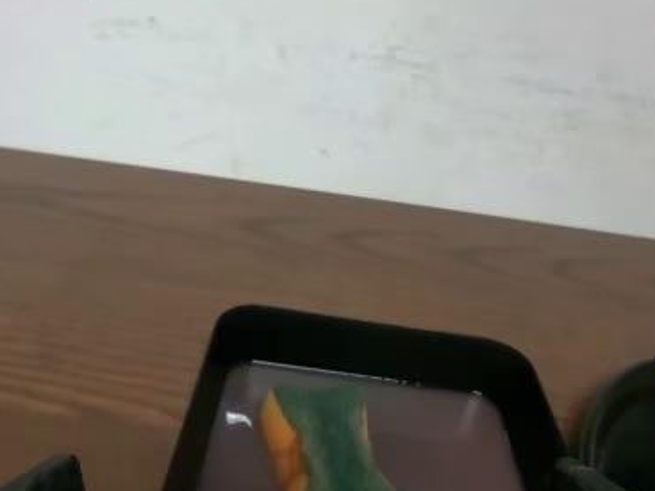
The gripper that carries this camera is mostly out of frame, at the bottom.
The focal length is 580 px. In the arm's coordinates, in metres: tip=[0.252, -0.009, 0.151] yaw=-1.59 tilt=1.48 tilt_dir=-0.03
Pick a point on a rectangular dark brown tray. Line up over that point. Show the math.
Rectangular dark brown tray: at (456, 477)
Where the gripper would land: below the image
Offset right in the image ≈ 0.100 m
Offset up in the image ≈ 0.146 m
Image right, in the arm's axes = (cos(yaw), sin(yaw)) = (cos(-1.59), sin(-1.59)) = (-0.019, -1.000)
Image up, in the arm's axes = (-sin(yaw), cos(yaw)) = (1.000, -0.019)
Move = offset right × image right + offset up × image up = 0.100 × (-0.019, -1.000) + 0.146 × (1.000, -0.019) = (0.144, -0.103) m
Goal = tip + move = (0.252, -0.009) + (0.144, -0.103) = (0.396, -0.112) m
Distance to move = √(0.144² + (-0.103)²) = 0.177 m
Lined up to begin with (within 0.02 m)? 0.177 ≥ 0.02, so no
